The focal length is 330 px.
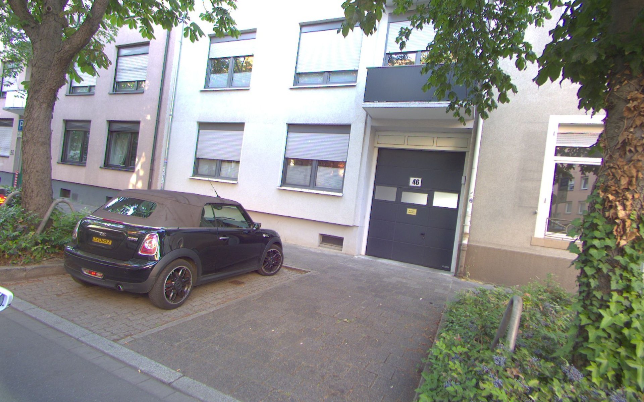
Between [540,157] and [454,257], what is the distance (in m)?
2.96

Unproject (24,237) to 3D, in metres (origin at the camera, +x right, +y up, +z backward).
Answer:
(-4.32, -0.39, -4.78)

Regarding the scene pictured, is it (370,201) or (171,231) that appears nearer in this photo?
(171,231)

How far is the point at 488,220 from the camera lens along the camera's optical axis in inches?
306

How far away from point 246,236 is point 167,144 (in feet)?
27.0

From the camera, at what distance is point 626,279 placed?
2.14 metres

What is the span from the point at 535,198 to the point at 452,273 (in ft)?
8.35

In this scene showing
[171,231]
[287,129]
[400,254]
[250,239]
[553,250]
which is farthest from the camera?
[287,129]

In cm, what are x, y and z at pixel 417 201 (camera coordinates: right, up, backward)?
(259, 22, -909)

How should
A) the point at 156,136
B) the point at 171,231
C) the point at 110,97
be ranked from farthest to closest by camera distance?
the point at 110,97 > the point at 156,136 > the point at 171,231

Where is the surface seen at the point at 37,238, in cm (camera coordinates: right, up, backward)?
(-416, -39, -481)

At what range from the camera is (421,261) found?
29.3 ft

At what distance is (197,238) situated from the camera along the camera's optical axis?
444cm

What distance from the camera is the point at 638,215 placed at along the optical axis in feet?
7.02

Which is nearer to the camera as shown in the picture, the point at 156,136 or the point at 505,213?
the point at 505,213

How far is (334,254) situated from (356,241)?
0.72 metres

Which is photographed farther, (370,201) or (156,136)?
(156,136)

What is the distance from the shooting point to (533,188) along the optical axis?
292 inches

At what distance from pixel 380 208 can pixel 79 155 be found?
47.9 ft

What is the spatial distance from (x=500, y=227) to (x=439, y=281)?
1.91 meters

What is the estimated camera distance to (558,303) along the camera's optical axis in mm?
5031

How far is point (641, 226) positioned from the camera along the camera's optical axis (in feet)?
7.02

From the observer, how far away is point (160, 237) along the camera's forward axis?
3928 millimetres
